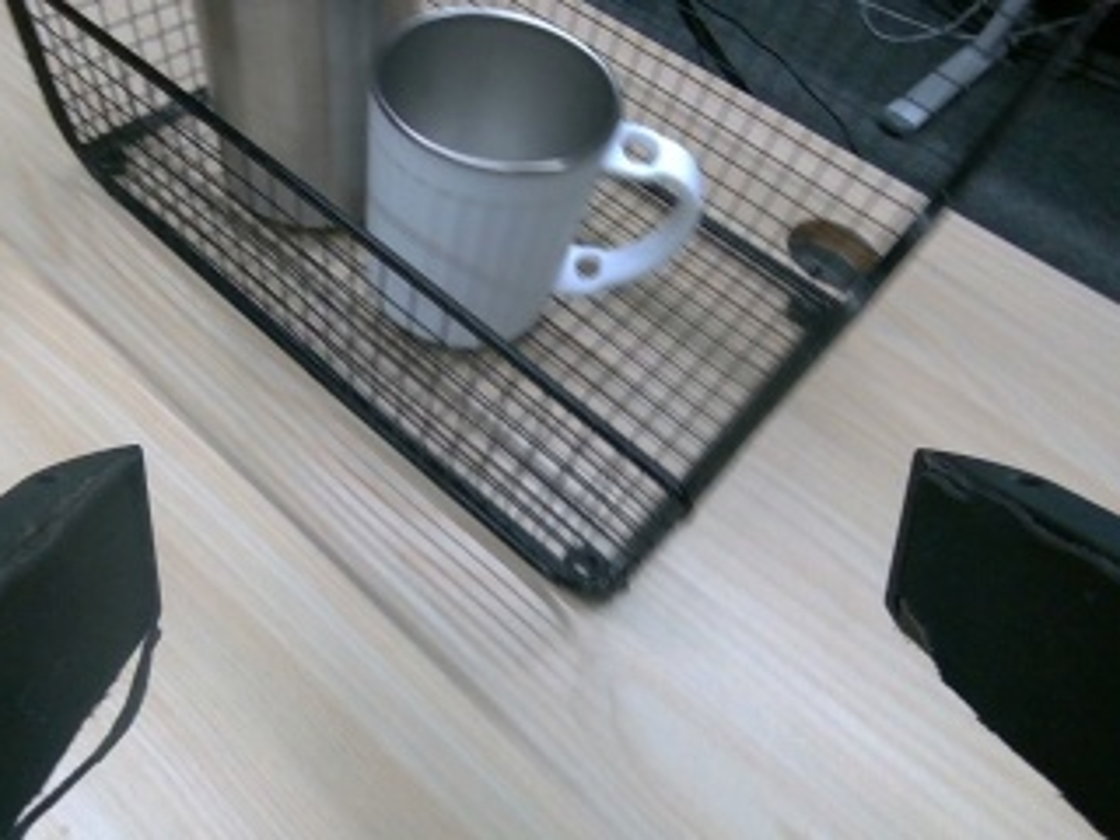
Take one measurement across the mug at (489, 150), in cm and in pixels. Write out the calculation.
True size ≈ 12.8 cm
Endpoints: (385, 45), (622, 283)
Size in pixels = √((622 − 385)² + (283 − 45)²) = 336 px
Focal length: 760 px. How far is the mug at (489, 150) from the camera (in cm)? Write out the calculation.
Depth = focal length × true size / size in pixels = 760 × 12.8 / 336 = 29.0 cm
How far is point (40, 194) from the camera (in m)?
0.360
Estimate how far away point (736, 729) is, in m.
0.264
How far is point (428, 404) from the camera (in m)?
0.317
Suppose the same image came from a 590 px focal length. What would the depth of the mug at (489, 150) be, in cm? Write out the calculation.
Depth = focal length × true size / size in pixels = 590 × 12.8 / 336 = 22.5 cm
